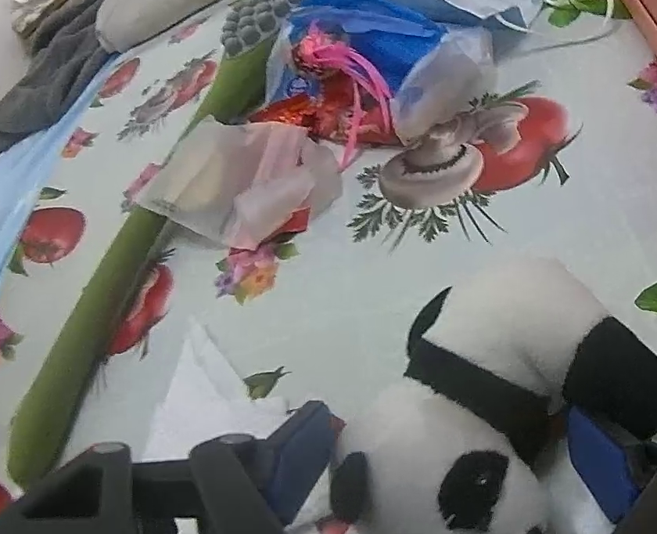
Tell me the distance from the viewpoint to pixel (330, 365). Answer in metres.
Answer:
0.26
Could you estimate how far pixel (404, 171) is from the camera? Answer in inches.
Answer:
12
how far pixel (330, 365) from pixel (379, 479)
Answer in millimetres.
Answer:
120
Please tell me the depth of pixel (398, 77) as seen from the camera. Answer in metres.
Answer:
0.31
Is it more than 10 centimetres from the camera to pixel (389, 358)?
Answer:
yes
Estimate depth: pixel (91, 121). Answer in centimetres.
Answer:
60
